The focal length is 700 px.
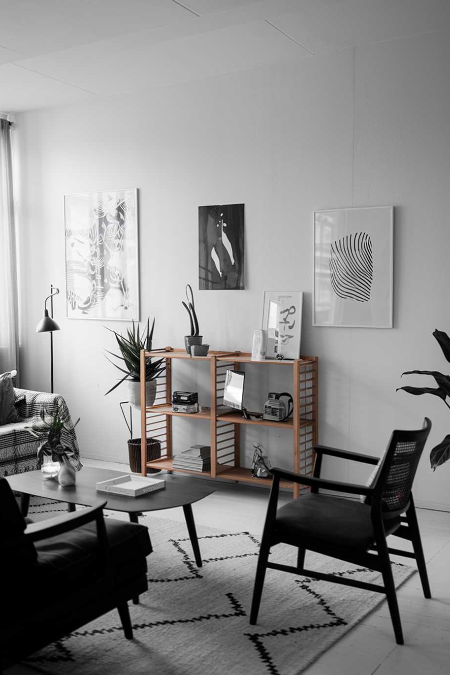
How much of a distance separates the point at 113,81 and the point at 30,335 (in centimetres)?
228

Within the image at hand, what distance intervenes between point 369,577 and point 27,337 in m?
3.91

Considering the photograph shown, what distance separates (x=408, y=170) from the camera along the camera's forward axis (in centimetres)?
437

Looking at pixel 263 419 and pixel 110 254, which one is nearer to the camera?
pixel 263 419

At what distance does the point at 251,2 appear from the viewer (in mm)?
3229

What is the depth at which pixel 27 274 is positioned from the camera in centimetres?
617

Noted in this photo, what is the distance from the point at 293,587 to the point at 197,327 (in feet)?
7.26

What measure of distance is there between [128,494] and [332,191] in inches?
97.3

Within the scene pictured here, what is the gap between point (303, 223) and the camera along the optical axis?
187 inches

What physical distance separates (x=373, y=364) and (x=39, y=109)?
11.8 ft

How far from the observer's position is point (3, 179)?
5.97 m

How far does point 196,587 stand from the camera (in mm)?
3209

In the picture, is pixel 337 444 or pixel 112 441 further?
pixel 112 441

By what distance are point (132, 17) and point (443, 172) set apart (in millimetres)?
2042

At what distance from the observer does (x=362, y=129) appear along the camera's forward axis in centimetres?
451

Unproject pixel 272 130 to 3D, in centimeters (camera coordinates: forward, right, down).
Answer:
(486, 33, -143)

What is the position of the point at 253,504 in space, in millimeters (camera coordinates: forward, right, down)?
(4562, 188, 1093)

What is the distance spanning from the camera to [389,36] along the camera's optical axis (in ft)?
14.2

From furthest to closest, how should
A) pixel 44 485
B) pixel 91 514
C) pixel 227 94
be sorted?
pixel 227 94
pixel 44 485
pixel 91 514

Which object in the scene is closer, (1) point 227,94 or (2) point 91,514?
(2) point 91,514

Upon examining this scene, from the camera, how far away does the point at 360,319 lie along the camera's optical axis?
455 centimetres

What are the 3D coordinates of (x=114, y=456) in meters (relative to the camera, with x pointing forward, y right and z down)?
(5.73, -0.91, 0.97)

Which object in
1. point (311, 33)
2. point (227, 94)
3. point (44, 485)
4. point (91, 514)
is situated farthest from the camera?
point (227, 94)
